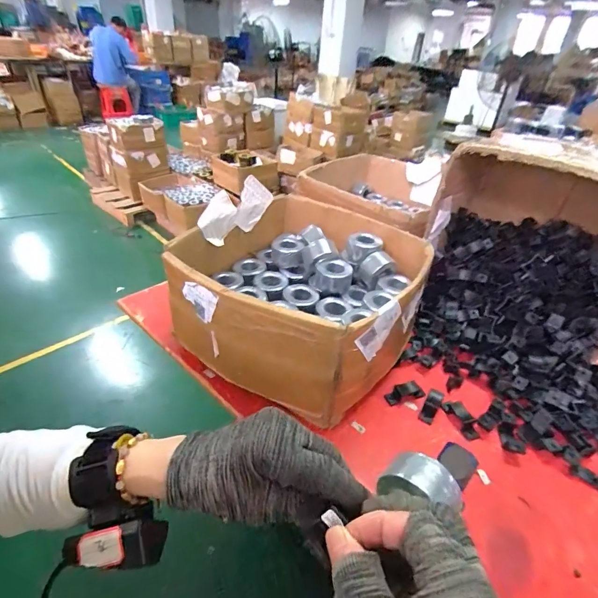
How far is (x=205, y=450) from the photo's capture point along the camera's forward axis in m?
0.26

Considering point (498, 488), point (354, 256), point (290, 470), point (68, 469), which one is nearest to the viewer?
point (290, 470)

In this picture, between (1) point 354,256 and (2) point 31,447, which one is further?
(1) point 354,256

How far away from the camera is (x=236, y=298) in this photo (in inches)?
17.92

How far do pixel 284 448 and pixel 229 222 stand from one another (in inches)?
19.64

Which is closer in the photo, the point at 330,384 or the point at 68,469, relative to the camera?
the point at 68,469

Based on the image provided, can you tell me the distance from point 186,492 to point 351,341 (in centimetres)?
24.0

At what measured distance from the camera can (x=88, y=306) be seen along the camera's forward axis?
242.2cm

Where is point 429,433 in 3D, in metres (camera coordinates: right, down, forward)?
(0.184, 0.189, 0.520)

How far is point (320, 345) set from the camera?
1.443 ft

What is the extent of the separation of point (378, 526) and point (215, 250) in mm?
518

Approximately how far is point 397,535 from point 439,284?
555 millimetres

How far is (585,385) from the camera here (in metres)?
0.55

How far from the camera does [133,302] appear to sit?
28.93 inches

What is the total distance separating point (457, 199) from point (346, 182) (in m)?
0.42

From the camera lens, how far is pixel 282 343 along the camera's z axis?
0.47 meters

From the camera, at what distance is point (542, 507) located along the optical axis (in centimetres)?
44.1

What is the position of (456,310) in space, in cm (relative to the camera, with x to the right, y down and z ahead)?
(28.0, 2.1, 65.8)

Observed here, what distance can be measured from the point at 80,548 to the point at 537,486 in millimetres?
498

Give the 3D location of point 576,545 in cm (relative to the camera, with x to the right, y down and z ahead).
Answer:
(30.7, 27.3, 40.8)

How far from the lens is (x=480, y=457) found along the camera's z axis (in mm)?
492

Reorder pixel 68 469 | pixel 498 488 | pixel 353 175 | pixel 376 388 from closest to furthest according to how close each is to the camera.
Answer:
pixel 68 469, pixel 498 488, pixel 376 388, pixel 353 175

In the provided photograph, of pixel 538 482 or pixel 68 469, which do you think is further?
pixel 538 482
